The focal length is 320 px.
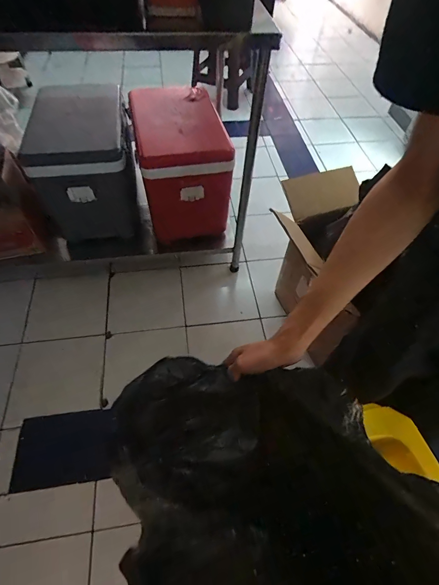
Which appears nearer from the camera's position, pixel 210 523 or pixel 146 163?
pixel 210 523

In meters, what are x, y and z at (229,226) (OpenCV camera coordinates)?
(0.044, -0.281, 1.351)

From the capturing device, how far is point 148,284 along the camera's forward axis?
4.420 ft

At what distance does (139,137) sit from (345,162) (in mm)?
1402

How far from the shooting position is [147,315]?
126.5 centimetres

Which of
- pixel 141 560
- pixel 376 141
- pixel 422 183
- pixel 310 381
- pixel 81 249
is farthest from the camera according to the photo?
pixel 376 141

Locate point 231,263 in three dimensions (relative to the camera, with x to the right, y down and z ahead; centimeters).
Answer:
(5.4, -12.7, 138.0)

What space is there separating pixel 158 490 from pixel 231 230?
1115 mm

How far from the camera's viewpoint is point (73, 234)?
50.04 inches

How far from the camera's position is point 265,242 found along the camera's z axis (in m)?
1.25

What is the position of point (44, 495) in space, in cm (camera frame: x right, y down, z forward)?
(-51.0, 59.2, 92.7)

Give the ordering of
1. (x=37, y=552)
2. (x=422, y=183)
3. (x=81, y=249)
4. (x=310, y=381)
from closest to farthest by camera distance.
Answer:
(x=422, y=183), (x=310, y=381), (x=37, y=552), (x=81, y=249)

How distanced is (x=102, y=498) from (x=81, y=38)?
1.19m

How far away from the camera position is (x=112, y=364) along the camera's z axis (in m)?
1.20

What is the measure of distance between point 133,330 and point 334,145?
5.733 ft

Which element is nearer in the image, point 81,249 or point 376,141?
point 81,249

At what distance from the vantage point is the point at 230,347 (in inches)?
52.40

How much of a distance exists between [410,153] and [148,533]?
517 mm

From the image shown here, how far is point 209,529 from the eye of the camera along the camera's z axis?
0.39 meters

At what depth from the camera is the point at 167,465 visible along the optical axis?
408 millimetres

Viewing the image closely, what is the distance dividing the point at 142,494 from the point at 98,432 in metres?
0.71

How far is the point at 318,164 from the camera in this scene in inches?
84.49

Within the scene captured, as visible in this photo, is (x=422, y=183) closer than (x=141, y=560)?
Yes
